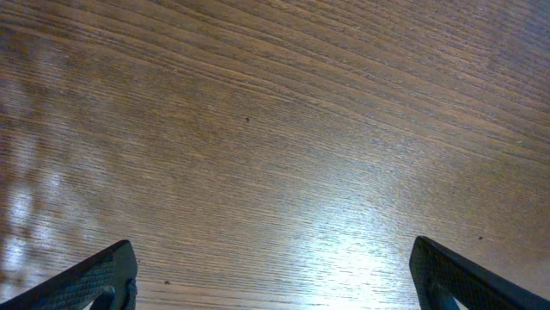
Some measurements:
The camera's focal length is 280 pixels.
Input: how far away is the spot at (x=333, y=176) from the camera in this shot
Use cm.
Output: ~18.2 centimetres
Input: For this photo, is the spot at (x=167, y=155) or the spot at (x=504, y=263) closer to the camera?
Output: the spot at (x=167, y=155)
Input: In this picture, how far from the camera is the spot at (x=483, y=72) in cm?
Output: ~17.0 centimetres
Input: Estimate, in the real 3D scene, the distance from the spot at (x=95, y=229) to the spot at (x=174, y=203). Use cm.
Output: ~5.3 centimetres
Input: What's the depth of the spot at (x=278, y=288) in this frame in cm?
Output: ~20.9 centimetres
